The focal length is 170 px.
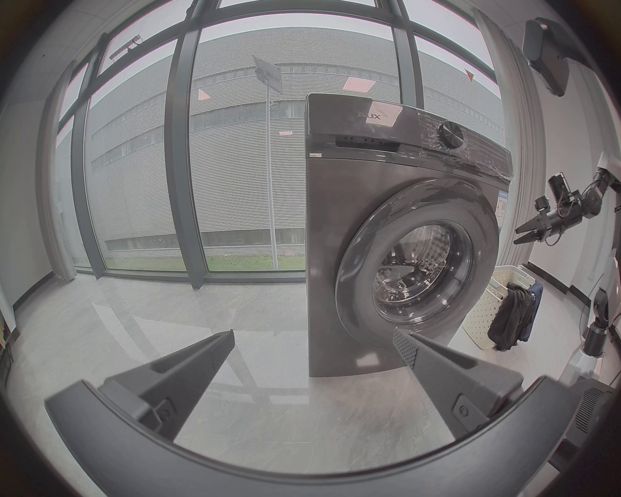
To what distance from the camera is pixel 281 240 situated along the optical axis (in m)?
1.127

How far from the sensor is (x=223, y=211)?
1.029 metres

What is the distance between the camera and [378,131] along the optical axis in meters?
0.242

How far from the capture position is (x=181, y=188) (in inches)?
33.72

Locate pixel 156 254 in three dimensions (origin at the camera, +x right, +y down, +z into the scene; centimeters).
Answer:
(-128.4, 4.8, 110.7)

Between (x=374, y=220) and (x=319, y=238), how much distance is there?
109 mm

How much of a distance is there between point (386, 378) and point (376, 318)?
0.372 m

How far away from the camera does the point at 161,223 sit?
1.010 metres

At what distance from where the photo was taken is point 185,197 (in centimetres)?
90.1

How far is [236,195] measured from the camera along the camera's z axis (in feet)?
3.270

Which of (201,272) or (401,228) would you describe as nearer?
(401,228)

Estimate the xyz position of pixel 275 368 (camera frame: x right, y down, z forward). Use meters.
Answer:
(-0.139, 0.484, 0.581)

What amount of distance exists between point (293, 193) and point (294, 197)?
0.029 m

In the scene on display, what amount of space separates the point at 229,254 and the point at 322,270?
100.1cm

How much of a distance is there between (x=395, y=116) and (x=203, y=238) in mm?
1268

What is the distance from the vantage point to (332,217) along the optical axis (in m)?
0.312

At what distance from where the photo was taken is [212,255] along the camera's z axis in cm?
114.6

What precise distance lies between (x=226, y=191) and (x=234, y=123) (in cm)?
42.8

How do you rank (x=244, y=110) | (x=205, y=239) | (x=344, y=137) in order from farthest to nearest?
(x=205, y=239)
(x=244, y=110)
(x=344, y=137)

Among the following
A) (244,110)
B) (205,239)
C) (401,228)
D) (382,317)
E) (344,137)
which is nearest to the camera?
(344,137)

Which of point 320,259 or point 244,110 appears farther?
point 244,110

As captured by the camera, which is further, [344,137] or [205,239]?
[205,239]

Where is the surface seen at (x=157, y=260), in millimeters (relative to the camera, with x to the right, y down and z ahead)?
(-1303, 105, 1129)
